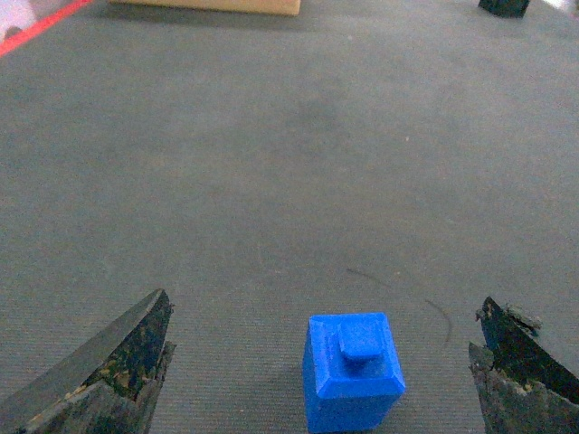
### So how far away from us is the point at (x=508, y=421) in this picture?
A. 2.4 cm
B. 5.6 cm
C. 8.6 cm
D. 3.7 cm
C

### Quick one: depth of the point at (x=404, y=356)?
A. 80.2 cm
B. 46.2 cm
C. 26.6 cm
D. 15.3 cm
C

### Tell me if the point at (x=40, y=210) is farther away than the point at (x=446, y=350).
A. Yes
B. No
A

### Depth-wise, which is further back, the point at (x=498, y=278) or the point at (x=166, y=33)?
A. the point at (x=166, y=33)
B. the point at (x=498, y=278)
A

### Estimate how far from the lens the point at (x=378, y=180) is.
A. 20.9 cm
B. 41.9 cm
B

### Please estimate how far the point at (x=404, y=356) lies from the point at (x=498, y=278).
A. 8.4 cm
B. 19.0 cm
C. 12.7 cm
C

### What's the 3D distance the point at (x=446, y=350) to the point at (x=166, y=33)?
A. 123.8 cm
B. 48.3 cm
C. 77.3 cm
C

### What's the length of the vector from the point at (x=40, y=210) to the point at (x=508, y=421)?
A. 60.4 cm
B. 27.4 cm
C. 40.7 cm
C

